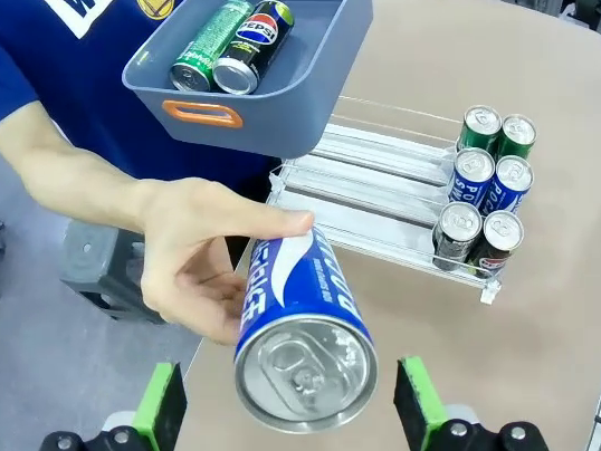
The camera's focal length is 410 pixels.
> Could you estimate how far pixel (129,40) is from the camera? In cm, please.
43 centimetres, roughly.
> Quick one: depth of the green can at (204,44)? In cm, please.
Around 39 centimetres.
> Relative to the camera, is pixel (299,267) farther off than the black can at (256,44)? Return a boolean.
False
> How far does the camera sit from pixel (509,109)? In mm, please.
Close to 657 millimetres.
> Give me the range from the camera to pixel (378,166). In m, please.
Close to 0.65 metres.
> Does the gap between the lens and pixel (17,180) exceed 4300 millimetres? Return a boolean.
False
